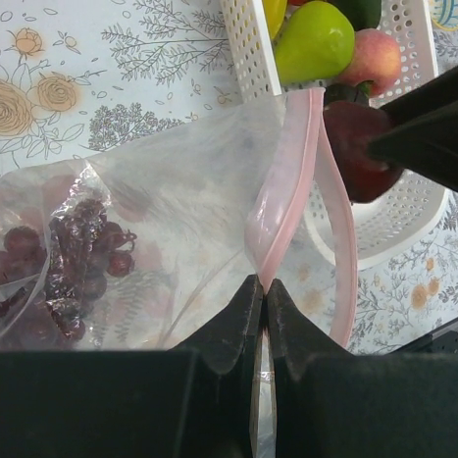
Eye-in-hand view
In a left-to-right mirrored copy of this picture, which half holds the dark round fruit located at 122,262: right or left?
Right
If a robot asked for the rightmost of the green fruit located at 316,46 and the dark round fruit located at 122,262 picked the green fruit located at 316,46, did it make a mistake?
No
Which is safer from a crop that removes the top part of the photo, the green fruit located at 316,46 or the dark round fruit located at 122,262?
The dark round fruit
